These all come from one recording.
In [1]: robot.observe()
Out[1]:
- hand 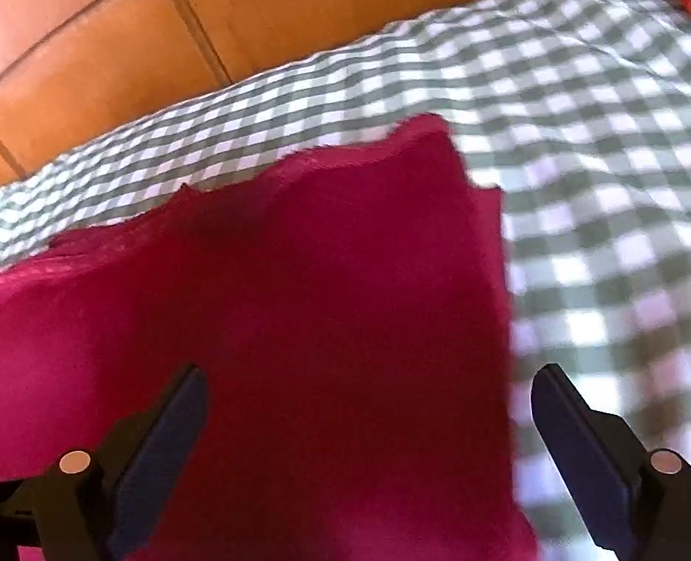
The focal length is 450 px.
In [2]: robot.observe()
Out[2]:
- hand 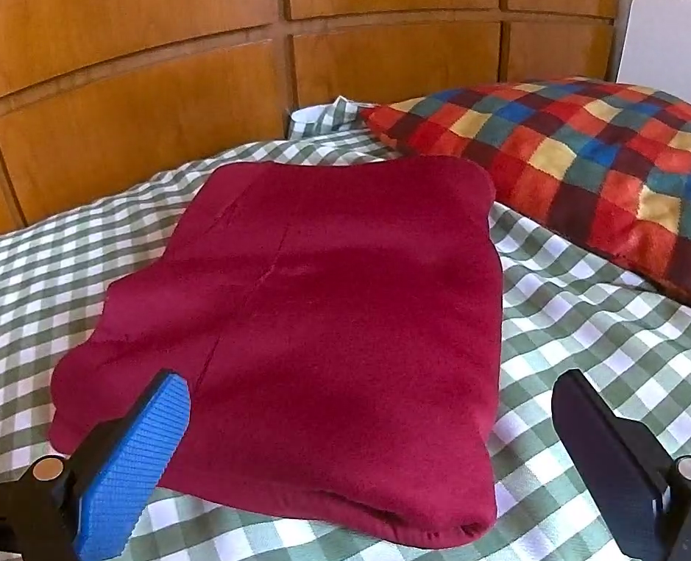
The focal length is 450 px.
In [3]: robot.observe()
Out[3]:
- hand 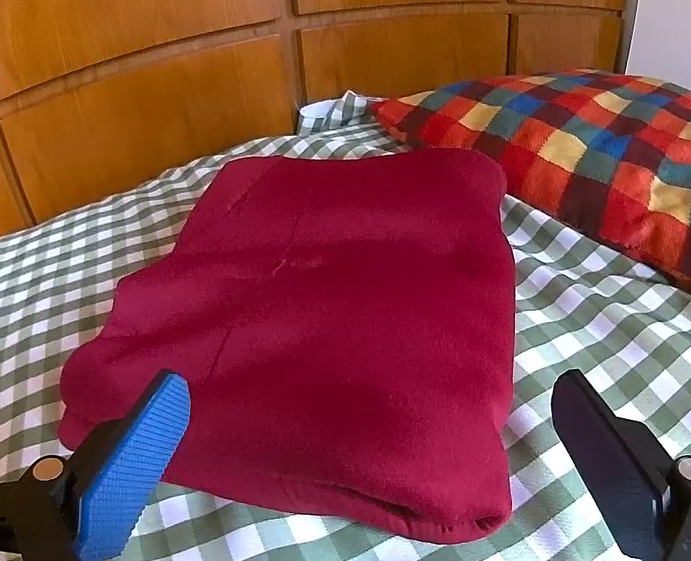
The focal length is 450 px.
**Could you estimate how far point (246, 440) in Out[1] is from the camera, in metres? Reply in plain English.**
Point (246, 440) in Out[1] is at a depth of 0.152 metres.

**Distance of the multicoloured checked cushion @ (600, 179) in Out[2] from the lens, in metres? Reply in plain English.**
The photo places the multicoloured checked cushion @ (600, 179) in Out[2] at a depth of 0.327 metres.

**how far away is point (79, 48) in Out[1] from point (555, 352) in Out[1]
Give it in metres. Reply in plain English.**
Taking depth into account, point (555, 352) in Out[1] and point (79, 48) in Out[1] are 0.564 metres apart.

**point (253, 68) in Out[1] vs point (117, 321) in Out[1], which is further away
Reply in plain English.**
Looking at point (253, 68) in Out[1] and point (117, 321) in Out[1], the one further back is point (253, 68) in Out[1].

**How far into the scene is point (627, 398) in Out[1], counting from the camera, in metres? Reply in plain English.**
The camera is separated from point (627, 398) in Out[1] by 0.136 metres.

